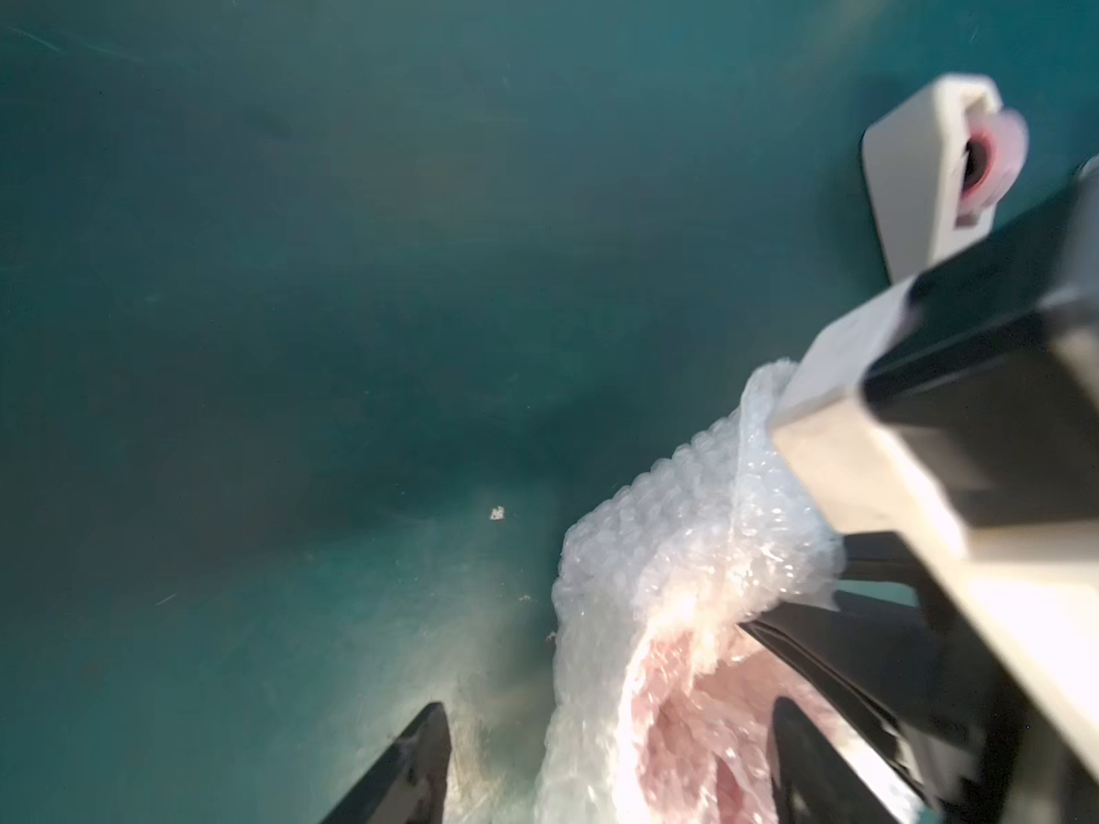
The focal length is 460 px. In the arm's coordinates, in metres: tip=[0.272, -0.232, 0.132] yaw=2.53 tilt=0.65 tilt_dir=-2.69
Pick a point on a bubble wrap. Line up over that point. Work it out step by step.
Bubble wrap: pixel (646, 684)
Spot straight below the gripper: (521, 566)
Gap right in the picture ≈ 0.029 m
Gap up in the picture ≈ -0.025 m
Picture right, in the arm's axes = (cos(yaw), sin(yaw)) = (cos(2.53), sin(2.53)) = (-0.819, 0.574)
Picture up, in the arm's axes = (-sin(yaw), cos(yaw)) = (-0.574, -0.819)
Move = gap right * picture right + gap up * picture up = 0.029 * (-0.819, 0.574) + (-0.025) * (-0.574, -0.819) = (-0.009, 0.037) m
New position = tip + move = (0.272, -0.232) + (-0.009, 0.037) = (0.263, -0.195) m
Distance to move = sqrt((-0.009)^2 + 0.037^2) = 0.038 m
Already lined up (within 0.02 m)? 0.038 >= 0.02, so no
